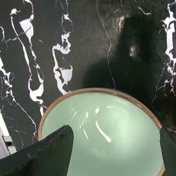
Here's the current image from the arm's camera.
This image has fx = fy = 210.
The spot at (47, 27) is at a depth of 23 cm.
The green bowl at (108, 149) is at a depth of 23 cm.
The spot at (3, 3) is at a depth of 23 cm.
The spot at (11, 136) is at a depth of 30 cm.
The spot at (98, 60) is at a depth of 23 cm.
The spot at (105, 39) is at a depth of 22 cm.
